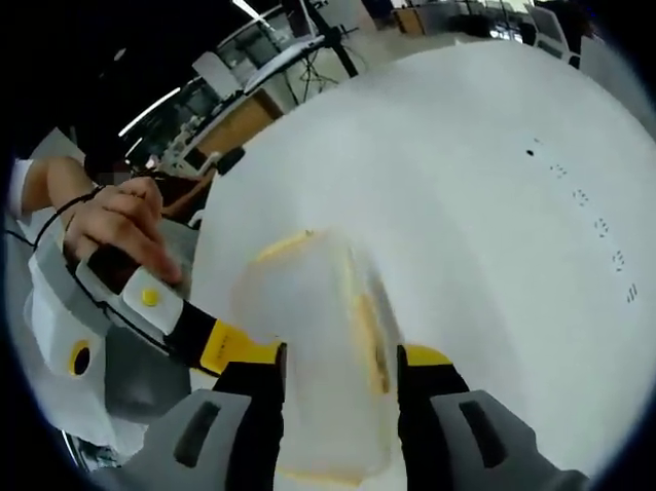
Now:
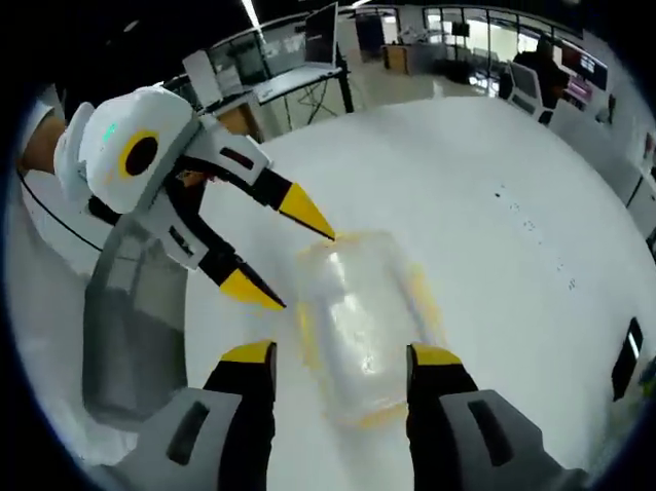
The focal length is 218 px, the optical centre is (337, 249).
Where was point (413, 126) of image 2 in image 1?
[415, 79]
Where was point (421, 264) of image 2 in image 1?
[405, 273]
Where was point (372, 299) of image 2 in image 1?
[334, 323]
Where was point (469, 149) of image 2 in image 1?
[486, 96]
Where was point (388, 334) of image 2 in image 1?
[347, 371]
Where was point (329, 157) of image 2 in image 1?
[315, 135]
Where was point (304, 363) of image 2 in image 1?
hidden
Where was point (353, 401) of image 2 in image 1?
[305, 435]
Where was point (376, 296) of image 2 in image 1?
[340, 319]
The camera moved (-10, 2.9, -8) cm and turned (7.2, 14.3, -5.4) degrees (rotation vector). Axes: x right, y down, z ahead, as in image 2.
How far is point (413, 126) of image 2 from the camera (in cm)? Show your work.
Match in image 1: (415, 79)
Lens distortion: too large to triangulate
Depth by eye ≈ 48.0 cm
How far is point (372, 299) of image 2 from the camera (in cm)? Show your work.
Match in image 1: (334, 323)
Lens distortion: small
Corrected for the turn = (334, 323) rotated by (-7.2, -14.3, 5.4) degrees = (267, 356)
Shift in x = 267 - 372 = -105 px
Pixels from centre = 267 - 337 = -70 px
Depth = (focal length · move right - pixels from centre · move ahead) / shift = (218 · (-10) - (-70) · (-8)) / (-105) = (-2180 - 560) / (-105) = -2740 / (-105) = 26.1 cm
